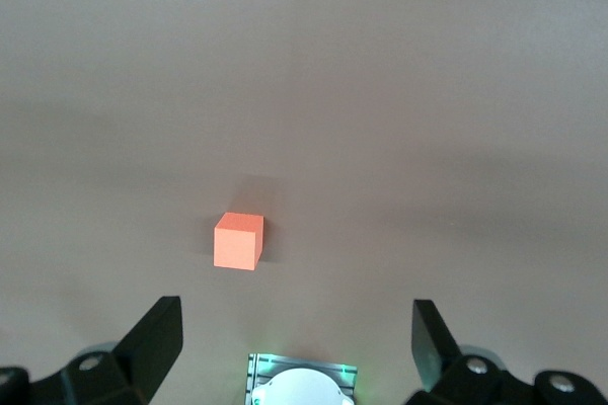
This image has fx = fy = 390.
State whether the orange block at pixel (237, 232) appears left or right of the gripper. Left
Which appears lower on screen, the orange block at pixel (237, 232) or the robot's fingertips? The robot's fingertips
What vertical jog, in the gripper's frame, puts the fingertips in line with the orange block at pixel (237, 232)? Down 8.5 centimetres
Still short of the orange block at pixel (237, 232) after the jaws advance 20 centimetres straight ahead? Yep
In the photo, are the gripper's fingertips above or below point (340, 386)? Above
